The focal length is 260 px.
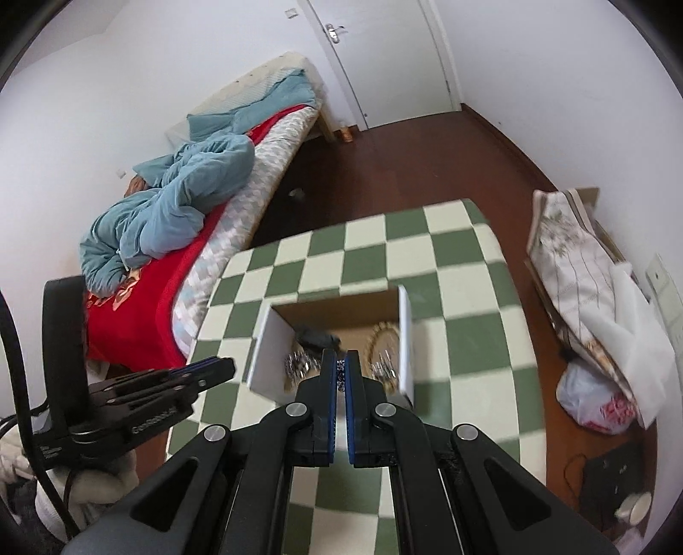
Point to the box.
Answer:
(267,342)

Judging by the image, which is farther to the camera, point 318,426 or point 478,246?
point 478,246

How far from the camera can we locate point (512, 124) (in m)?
0.997

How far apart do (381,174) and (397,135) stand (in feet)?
2.044

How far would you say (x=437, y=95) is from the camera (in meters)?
1.661

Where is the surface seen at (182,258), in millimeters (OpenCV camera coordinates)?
(-429, -86, 624)

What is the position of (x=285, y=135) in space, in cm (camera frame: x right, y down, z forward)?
(-27.9, -79.3, 116.9)

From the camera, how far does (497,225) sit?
0.925 metres

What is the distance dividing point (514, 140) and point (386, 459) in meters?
1.651

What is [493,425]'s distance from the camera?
0.719 feet

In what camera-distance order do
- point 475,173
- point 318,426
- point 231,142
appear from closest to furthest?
point 318,426
point 231,142
point 475,173

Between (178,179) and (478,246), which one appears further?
(178,179)

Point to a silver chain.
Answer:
[340, 376]

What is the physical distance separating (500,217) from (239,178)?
3.370 feet

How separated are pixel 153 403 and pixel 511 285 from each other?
39.7 cm

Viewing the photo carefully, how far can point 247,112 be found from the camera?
1.707 m

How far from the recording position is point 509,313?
11.20 inches

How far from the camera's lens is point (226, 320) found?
47.6 centimetres

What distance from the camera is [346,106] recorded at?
1.841 meters
